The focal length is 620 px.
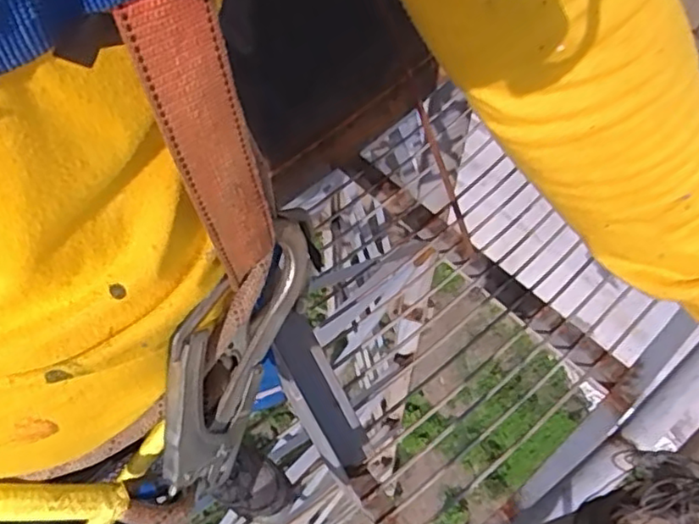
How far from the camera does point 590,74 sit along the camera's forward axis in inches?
11.27

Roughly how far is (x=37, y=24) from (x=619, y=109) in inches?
9.84

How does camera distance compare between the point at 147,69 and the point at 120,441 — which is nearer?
the point at 147,69

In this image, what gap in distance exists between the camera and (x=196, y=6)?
0.237m

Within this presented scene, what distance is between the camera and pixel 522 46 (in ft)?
0.900

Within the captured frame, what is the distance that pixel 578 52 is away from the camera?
27.9 cm

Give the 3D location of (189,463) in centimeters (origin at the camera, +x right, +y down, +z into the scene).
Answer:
(-10.5, 13.1, 40.6)

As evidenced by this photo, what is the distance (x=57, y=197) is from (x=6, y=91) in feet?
0.160

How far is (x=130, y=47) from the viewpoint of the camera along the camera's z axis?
23.3 centimetres

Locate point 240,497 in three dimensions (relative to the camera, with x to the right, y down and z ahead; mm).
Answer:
(-201, 427, 1140)

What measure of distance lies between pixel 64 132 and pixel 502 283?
1281 mm

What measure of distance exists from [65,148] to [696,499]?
353 mm

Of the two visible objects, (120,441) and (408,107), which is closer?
(120,441)

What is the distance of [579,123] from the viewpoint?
303 millimetres

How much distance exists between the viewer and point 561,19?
26.3 cm

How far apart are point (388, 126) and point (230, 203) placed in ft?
4.403

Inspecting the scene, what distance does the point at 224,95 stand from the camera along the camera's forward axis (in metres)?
0.277

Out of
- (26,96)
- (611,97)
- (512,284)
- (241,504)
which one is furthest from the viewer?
(512,284)

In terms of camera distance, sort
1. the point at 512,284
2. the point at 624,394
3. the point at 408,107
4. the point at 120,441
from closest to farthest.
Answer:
the point at 120,441 → the point at 624,394 → the point at 512,284 → the point at 408,107

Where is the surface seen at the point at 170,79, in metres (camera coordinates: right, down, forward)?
(-0.075, -0.076, 0.253)

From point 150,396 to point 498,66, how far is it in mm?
268

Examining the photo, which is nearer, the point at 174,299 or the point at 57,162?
the point at 57,162

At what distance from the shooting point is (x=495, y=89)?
0.301 m
